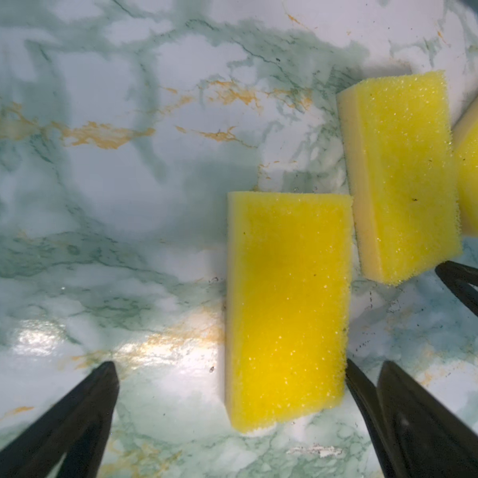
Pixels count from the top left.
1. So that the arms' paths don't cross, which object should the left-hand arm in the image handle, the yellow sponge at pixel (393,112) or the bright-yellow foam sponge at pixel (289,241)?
the bright-yellow foam sponge
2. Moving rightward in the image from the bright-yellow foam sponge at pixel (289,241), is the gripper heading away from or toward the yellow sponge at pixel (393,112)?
toward
